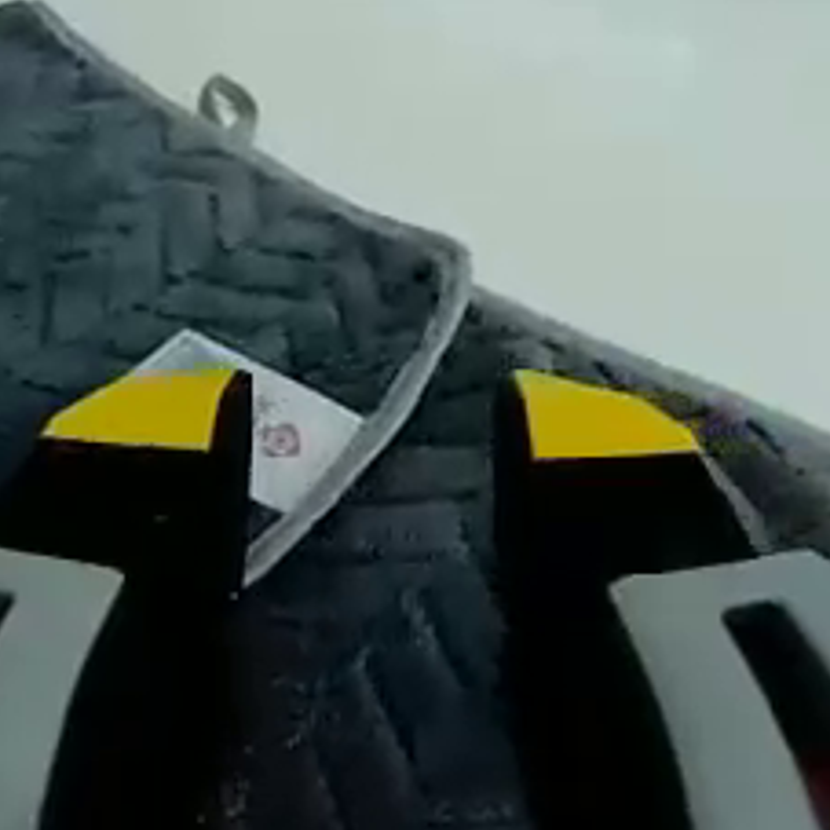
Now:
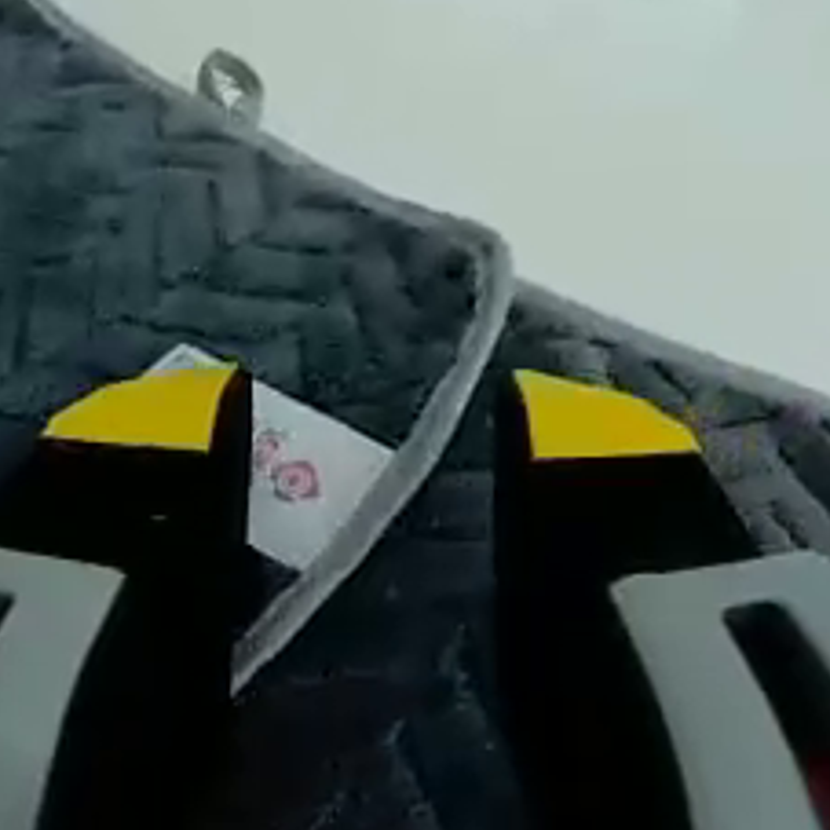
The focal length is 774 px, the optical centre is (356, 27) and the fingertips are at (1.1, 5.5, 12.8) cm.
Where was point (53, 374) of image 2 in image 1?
[76, 351]
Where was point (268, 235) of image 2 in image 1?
[262, 241]
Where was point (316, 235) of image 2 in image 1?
[303, 243]
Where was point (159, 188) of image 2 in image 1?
[165, 197]
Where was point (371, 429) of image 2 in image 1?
[347, 402]
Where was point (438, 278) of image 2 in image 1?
[408, 281]
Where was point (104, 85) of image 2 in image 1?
[114, 102]
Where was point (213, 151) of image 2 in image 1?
[213, 166]
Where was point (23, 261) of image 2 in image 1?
[45, 256]
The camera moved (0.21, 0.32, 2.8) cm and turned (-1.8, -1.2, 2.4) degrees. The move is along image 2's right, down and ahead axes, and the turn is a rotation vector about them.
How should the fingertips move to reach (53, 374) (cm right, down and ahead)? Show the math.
Same point in image 1: (76, 351)
Lens distortion: too large to triangulate
Depth: about 13.8 cm
Right of the camera: about -6.2 cm
Down from the camera: about 7.1 cm
From the fingertips = (right, down, depth) - fingertips = (-6.2, 7.1, 13.8) - (1.1, 5.5, 12.8) = (-7.3, 1.6, 1.0) cm
Would the fingertips close on that exact spot? no
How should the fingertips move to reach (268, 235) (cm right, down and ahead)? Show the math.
Same point in image 1: (262, 241)
Lens distortion: small
Without the rotation = (262, 241) rotated by (1.8, 1.2, -2.4) degrees = (288, 218)
Parallax in x = 288 - 268 = 20 px
Pixels from centre = 288 - 356 = -68 px
Depth = (focal length * move right - pixels from centre * move ahead) / parallax = (774 * 0.21 - (-68) * 2.8) / 20 = (162.54 - (-190.4)) / 20 = 352.94 / 20 = 17.6 cm
Right of the camera: about -2.0 cm
Down from the camera: about 4.9 cm
From the fingertips = (right, down, depth) - fingertips = (-2.0, 4.9, 17.6) - (1.1, 5.5, 12.8) = (-3.1, -0.6, 4.8) cm
Would the fingertips close on that exact spot? no
